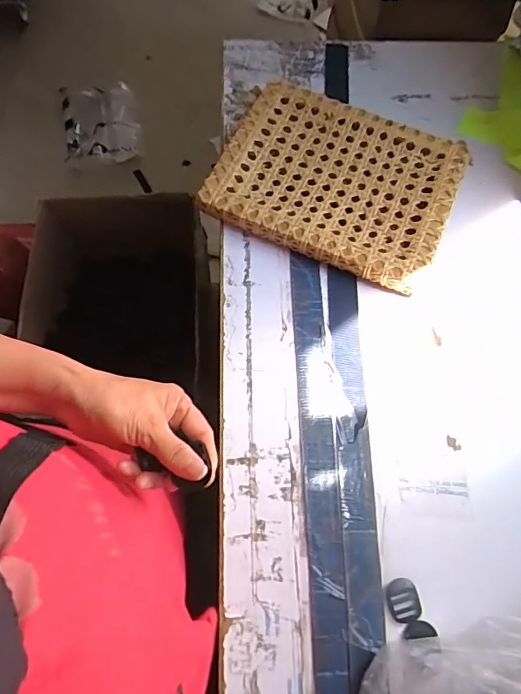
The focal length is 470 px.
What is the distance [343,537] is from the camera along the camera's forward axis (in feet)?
1.614

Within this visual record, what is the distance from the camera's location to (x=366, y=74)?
768 mm

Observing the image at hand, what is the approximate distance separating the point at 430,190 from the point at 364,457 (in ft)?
1.231

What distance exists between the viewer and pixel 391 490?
1.678 ft

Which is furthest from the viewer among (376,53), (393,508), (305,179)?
(376,53)

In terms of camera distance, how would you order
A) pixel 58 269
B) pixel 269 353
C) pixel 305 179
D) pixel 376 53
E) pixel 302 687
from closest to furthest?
pixel 302 687, pixel 269 353, pixel 305 179, pixel 376 53, pixel 58 269

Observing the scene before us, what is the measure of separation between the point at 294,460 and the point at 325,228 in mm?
299

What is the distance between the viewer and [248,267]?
0.612 meters

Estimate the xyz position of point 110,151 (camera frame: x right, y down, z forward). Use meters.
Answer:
(-0.492, -0.642, 1.532)

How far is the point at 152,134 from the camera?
5.258 feet

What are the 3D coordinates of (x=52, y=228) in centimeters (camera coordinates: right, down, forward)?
(-48.6, -27.9, 109.4)

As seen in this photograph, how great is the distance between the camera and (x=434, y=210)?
2.028 ft

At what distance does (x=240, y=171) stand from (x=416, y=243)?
0.257 metres

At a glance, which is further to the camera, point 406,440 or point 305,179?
point 305,179

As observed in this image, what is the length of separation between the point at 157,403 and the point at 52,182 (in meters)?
1.662

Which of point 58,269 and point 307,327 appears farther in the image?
point 58,269

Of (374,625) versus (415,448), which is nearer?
(374,625)

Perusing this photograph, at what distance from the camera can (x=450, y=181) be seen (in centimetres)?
64.1

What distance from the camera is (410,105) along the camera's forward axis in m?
0.751

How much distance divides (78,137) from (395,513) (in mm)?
1530

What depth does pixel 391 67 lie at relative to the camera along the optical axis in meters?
0.763

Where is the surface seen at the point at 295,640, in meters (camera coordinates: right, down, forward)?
(0.034, 0.289, 0.460)

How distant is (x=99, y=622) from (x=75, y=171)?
1722 mm
